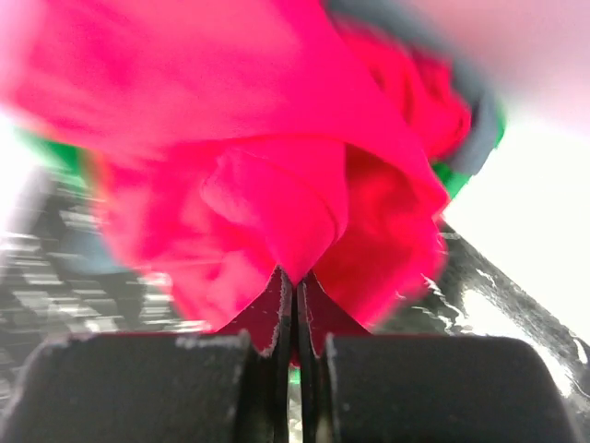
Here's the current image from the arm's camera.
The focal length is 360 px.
Which one is closer up, the surface at <548, 100> or the surface at <101, 264>?
Answer:
The surface at <548, 100>
Between the surface at <19, 317> and the surface at <101, 264>, what's the distance?
Answer:
~18.2 cm
Is the surface at <531, 276> or is the surface at <5, 277> the farther one from the camera?
Answer:
The surface at <5, 277>
How far would I have to move to get from the surface at <548, 100> to the surface at <5, 277> in a straight line?
Answer:
~66.4 cm
What is the distance between the camera and the surface at <524, 299>?
Answer:
~29.0 cm
Work out how far the surface at <19, 317> is from the camera's viewpoint.
Answer:
~50.8 cm
The surface at <477, 300> is less than 47 cm from camera, true? True or false?
Answer:
True
